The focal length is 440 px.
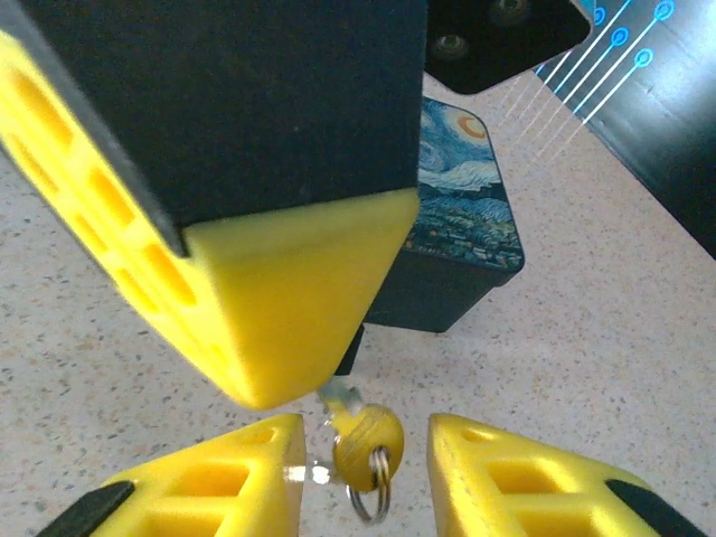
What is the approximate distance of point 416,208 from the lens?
0.066 meters

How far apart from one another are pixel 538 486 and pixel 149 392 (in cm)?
18.0

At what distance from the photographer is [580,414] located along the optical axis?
0.274 metres

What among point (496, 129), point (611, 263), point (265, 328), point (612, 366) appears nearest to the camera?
point (265, 328)

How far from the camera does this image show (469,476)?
6.5 centimetres

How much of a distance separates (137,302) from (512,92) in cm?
52.1

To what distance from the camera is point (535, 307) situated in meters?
0.314

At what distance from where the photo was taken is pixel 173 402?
0.199 metres

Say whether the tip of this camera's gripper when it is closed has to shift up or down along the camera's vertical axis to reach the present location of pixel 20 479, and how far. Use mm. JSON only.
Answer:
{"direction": "down", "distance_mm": 44}

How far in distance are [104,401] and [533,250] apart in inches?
12.07

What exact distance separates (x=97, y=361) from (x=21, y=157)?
15.8cm

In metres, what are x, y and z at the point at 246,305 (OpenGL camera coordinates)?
(-0.014, -0.004, -0.053)

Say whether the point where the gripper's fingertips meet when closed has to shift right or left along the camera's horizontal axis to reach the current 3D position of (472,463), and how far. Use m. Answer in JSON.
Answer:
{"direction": "right", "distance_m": 0.016}

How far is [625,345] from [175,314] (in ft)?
1.143

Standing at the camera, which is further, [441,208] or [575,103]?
[575,103]

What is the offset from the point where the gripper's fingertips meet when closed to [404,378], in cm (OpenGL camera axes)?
(2.4, -2.5, -15.3)

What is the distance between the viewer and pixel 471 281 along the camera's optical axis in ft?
0.719

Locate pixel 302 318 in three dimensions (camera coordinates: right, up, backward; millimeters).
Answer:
(-8, -6, -62)

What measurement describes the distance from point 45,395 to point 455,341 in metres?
0.213

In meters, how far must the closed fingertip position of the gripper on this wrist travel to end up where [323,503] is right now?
0.126

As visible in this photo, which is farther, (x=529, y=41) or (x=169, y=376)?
(x=169, y=376)

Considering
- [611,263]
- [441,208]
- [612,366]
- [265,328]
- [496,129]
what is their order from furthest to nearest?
[496,129]
[611,263]
[612,366]
[441,208]
[265,328]

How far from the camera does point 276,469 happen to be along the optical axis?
0.067 meters

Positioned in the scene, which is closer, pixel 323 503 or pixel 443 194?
pixel 323 503

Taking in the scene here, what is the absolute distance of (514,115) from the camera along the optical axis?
46.7 centimetres

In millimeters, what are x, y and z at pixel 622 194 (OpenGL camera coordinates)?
(275, 83, -454)

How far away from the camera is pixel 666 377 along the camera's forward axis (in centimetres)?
32.0
